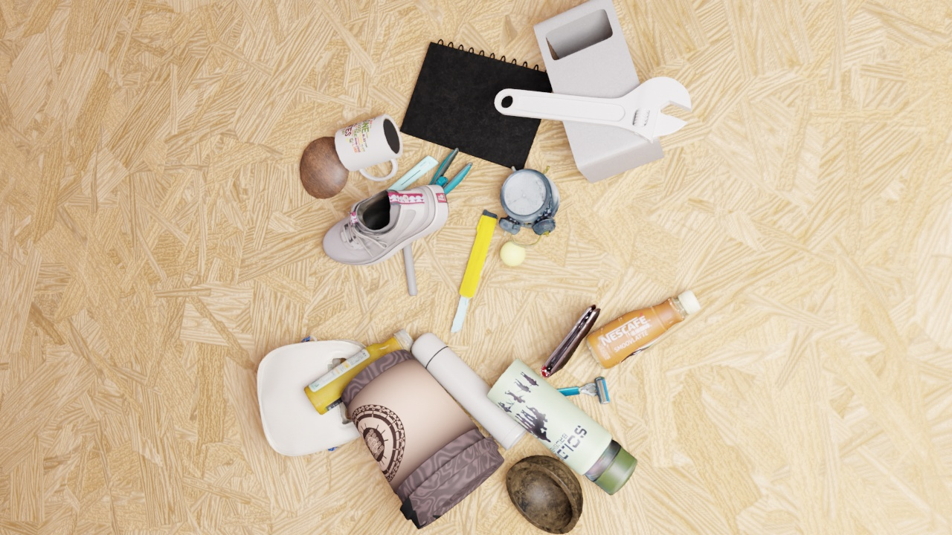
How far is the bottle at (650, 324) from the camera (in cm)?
98.5
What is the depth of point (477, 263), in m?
1.095
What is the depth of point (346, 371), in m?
1.079
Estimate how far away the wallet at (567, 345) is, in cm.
100.0
